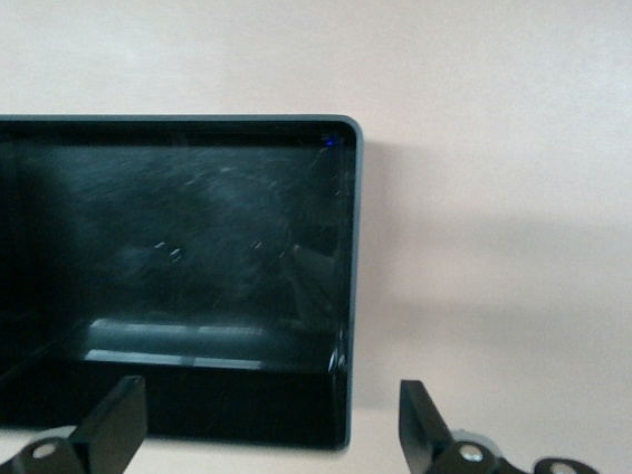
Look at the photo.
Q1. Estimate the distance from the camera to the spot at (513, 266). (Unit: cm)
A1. 37.8

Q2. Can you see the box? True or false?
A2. True.

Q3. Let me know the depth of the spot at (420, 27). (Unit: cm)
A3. 33.9

